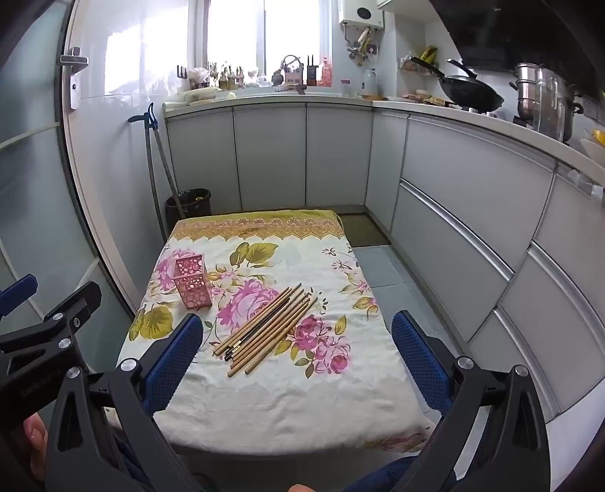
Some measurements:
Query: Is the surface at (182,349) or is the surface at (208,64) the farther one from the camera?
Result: surface at (208,64)
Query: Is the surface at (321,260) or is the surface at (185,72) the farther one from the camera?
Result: surface at (185,72)
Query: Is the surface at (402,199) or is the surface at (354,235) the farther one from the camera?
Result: surface at (354,235)
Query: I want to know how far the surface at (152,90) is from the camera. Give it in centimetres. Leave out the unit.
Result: 81.2
